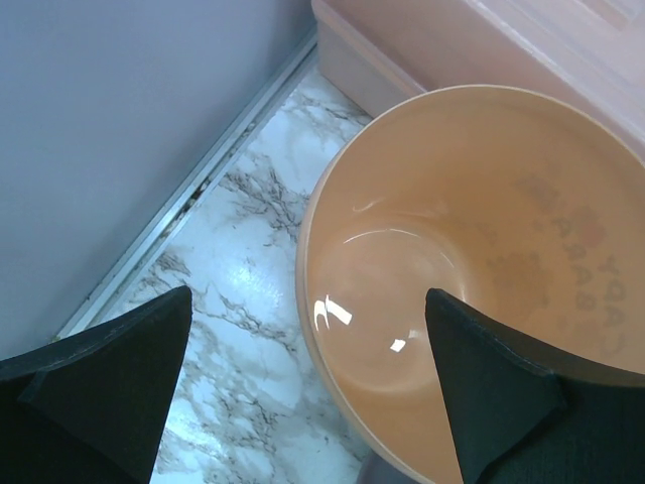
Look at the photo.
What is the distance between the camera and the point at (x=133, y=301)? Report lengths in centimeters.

42.1cm

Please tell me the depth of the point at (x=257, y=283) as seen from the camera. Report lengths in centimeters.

44.1cm

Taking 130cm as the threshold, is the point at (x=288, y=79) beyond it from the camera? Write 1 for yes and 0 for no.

0

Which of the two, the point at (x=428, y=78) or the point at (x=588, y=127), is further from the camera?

the point at (x=428, y=78)

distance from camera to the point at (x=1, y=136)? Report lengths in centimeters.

23.7cm

